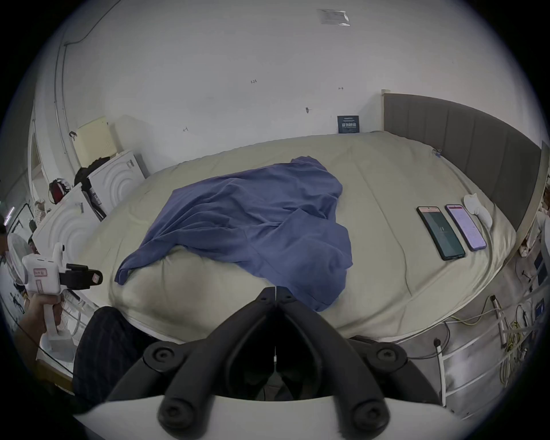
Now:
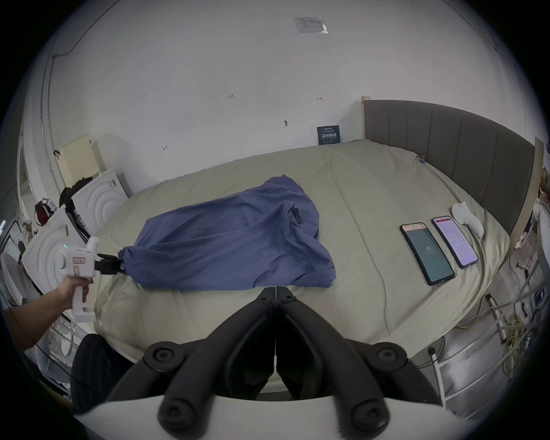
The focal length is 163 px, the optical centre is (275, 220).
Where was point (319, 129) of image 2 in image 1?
[339, 118]
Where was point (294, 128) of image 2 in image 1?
[315, 116]
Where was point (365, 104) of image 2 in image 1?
[384, 97]
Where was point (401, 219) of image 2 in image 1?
[418, 202]
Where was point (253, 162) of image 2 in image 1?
[275, 146]
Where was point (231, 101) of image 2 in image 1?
[254, 86]
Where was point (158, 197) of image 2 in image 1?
[179, 175]
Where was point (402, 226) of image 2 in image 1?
[419, 208]
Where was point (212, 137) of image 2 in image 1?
[234, 120]
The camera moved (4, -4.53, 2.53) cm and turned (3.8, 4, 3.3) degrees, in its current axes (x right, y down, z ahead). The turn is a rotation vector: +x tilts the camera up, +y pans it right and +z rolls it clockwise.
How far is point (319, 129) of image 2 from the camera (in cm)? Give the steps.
Match in image 1: (339, 118)
Lens distortion: too large to triangulate
Estimated depth ≈ 105.9 cm
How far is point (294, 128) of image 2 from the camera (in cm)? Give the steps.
Match in image 1: (315, 116)
Lens distortion: too large to triangulate
Estimated depth ≈ 105.8 cm
